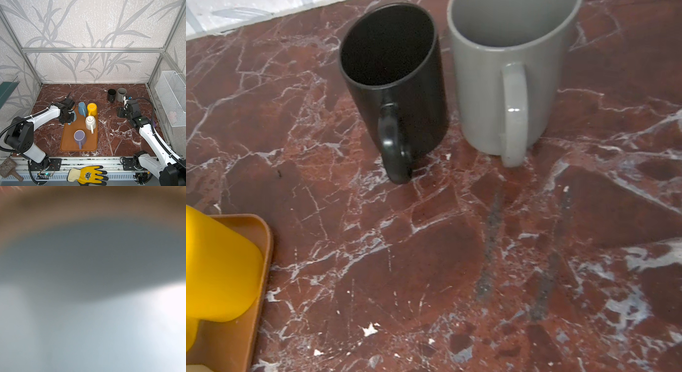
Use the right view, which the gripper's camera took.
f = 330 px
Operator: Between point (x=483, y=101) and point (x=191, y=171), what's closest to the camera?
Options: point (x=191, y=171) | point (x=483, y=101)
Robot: point (x=483, y=101)
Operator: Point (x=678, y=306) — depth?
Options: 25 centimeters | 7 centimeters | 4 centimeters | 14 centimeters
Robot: 25 centimeters
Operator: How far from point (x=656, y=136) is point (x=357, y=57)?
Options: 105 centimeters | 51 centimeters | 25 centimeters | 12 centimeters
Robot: 25 centimeters
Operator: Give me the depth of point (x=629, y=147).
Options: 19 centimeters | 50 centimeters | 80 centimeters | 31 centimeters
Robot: 31 centimeters
